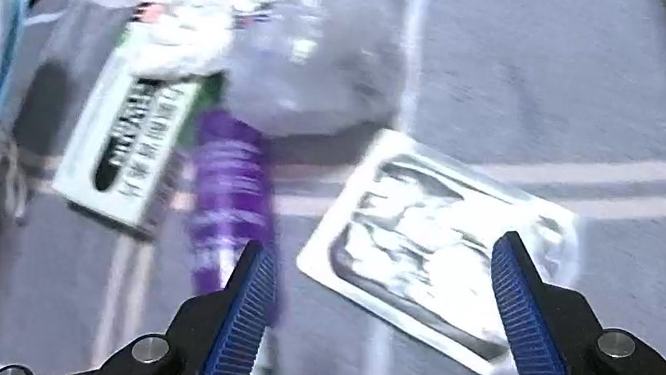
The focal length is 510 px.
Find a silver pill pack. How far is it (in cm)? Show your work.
Position in the image: (434, 239)
Opposite edges: (402, 331), (487, 176)
Apparent size = sqrt((487 - 402)^2 + (331 - 176)^2) = 177 px
Physical size ≈ 6.8 cm
Distance = focal length * physical size / apparent size = 510 * 6.8 / 177 = 19.6 cm
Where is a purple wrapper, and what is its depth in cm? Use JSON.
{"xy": [229, 206], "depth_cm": 18.8}
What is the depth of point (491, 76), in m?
0.22
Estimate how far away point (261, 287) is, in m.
0.11
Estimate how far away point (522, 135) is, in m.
0.21
